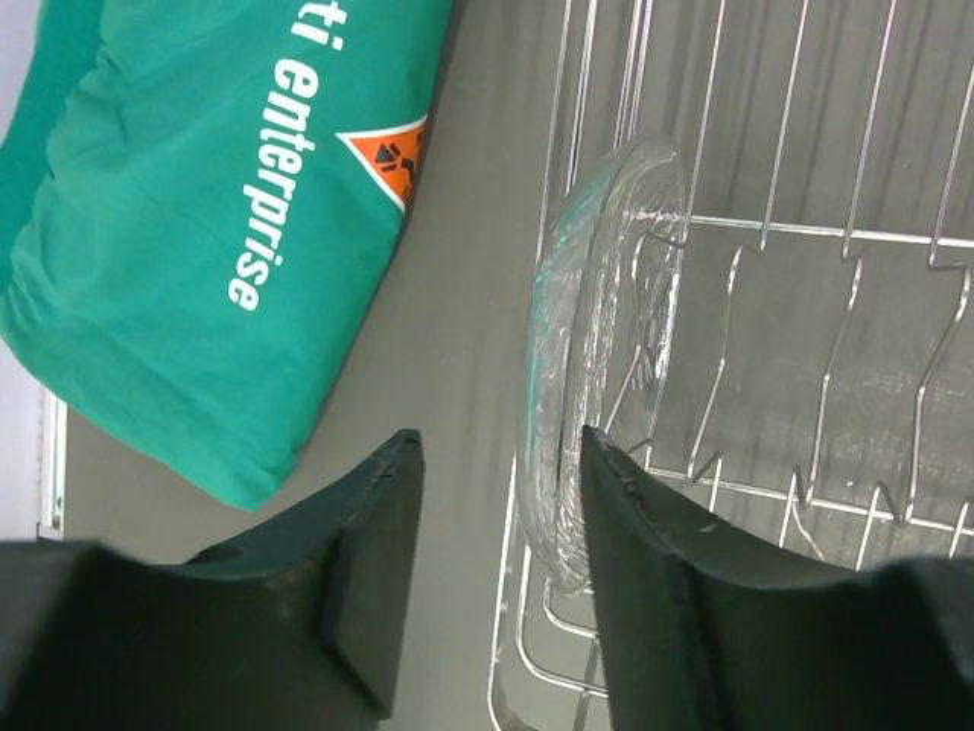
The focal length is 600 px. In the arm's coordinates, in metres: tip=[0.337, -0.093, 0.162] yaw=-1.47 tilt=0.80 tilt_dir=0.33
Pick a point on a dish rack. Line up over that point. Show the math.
Dish rack: pixel (816, 419)
Spot straight below the gripper: (572, 378)
Gap right in the picture ≈ 0.109 m
Gap up in the picture ≈ -0.016 m
Picture right, in the arm's axes = (cos(yaw), sin(yaw)) = (cos(-1.47), sin(-1.47)) = (0.101, -0.995)
Picture up, in the arm's axes = (-sin(yaw), cos(yaw)) = (0.995, 0.101)
Move = gap right · picture right + gap up · picture up = 0.109 · (0.101, -0.995) + (-0.016) · (0.995, 0.101) = (-0.005, -0.110) m
New position = tip + move = (0.337, -0.093) + (-0.005, -0.110) = (0.332, -0.203) m
Length of the move = √((-0.005)² + (-0.110)²) = 0.110 m
Lined up before the move (within 0.02 m)? 0.110 ≥ 0.02, so no
